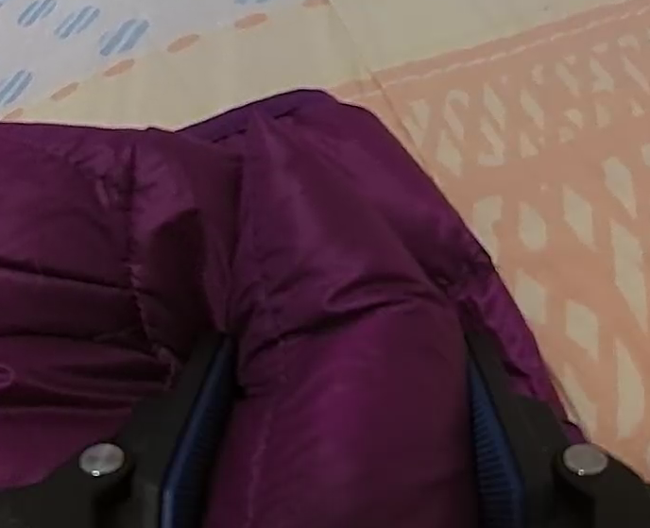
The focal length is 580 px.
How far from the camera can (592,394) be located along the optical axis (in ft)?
0.400

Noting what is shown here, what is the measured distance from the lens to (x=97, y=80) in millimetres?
251

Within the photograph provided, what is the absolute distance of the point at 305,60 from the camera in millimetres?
222

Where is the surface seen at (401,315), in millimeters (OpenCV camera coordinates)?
(14, 9, 106)

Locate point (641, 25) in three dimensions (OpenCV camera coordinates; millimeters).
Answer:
(124, -92, 194)

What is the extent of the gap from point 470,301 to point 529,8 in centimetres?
14.8

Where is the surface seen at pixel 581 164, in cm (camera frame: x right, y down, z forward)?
(7.6, -2.8, 16.1)

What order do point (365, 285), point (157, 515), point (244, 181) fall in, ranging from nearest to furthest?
1. point (157, 515)
2. point (365, 285)
3. point (244, 181)

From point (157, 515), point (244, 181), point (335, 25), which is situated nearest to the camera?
point (157, 515)

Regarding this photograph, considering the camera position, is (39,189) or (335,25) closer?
(39,189)

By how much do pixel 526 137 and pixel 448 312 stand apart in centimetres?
8.7

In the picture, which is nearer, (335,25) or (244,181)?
(244,181)

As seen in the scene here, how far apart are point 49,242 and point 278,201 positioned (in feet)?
0.167

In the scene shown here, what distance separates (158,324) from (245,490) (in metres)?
0.044

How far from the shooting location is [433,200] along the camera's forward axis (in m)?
0.134

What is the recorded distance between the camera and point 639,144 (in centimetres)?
16.1

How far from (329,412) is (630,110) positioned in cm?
14.4

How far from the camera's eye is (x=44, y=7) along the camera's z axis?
1.072 ft

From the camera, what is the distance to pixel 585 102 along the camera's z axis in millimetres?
176

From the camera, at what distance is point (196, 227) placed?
4.80 inches

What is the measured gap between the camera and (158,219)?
121 millimetres

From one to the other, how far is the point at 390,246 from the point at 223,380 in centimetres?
4.2

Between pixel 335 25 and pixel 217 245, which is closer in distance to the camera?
pixel 217 245
